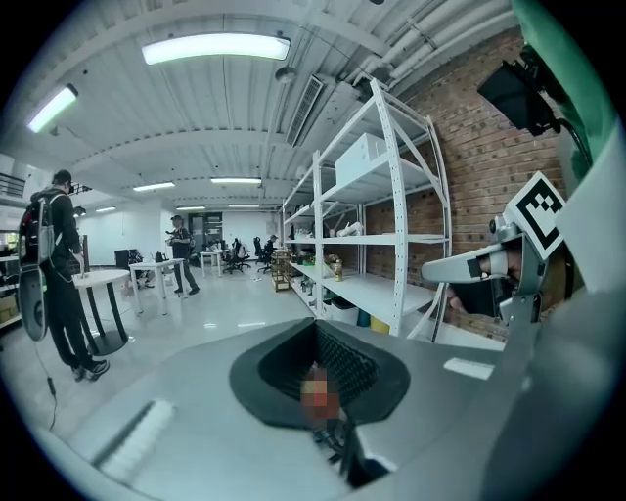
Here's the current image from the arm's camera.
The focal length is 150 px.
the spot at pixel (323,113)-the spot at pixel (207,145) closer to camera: The spot at pixel (323,113)
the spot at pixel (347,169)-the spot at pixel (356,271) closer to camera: The spot at pixel (347,169)
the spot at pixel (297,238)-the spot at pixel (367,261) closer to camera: The spot at pixel (367,261)
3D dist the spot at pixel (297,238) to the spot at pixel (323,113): 1.9 m
